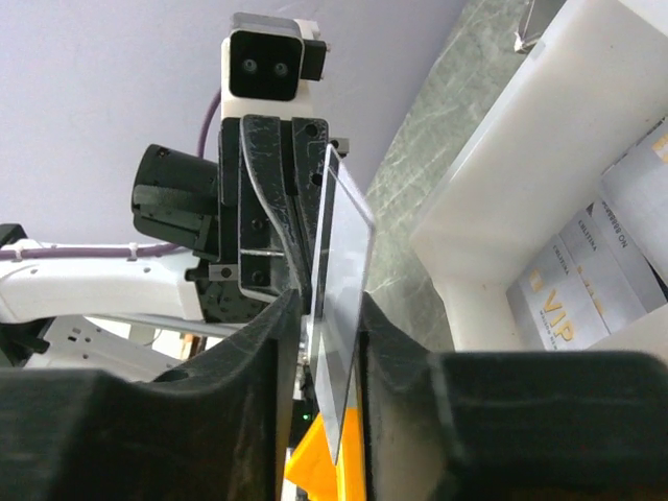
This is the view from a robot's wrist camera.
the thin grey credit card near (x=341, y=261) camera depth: 0.120 meters
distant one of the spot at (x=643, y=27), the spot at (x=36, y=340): the spot at (x=36, y=340)
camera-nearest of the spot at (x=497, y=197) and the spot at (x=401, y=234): the spot at (x=497, y=197)
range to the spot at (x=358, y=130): 0.551 meters
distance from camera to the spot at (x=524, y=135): 0.171 meters
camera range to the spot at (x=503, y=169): 0.184 meters
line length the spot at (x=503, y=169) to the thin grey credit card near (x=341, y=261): 0.105 meters
